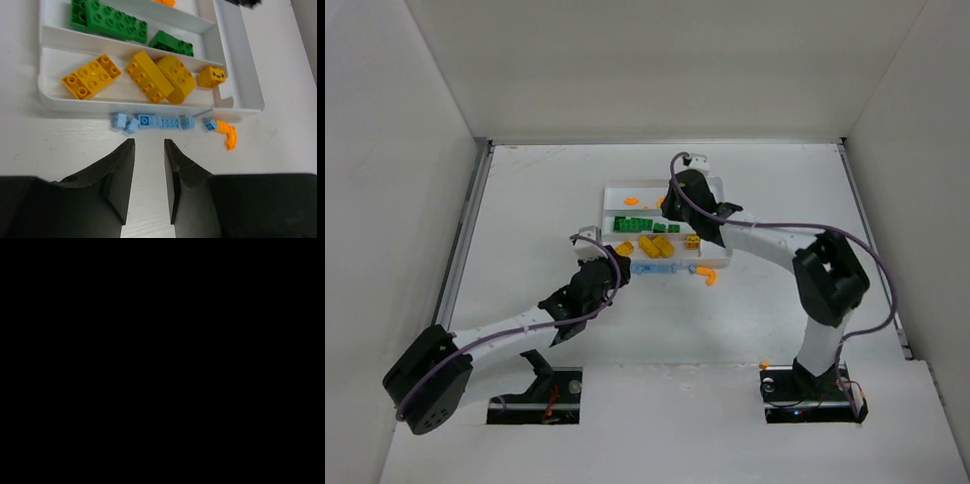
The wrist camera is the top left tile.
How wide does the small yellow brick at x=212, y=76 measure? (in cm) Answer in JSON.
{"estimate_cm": 4.6}
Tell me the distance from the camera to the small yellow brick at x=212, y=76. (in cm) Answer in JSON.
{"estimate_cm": 29.7}
